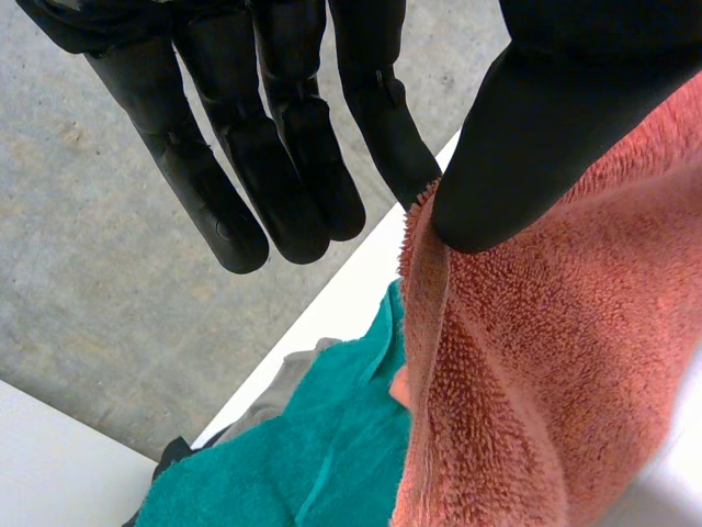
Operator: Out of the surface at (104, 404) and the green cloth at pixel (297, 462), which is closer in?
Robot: the green cloth at pixel (297, 462)
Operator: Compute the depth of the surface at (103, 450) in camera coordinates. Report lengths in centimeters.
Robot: approx. 61.6 centimeters
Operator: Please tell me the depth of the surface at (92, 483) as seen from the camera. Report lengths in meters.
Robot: approx. 0.572 meters
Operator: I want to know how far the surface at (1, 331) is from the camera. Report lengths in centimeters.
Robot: approx. 57.0 centimeters
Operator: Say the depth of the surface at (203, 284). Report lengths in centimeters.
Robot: approx. 64.6 centimeters
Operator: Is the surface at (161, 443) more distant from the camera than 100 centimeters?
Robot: no
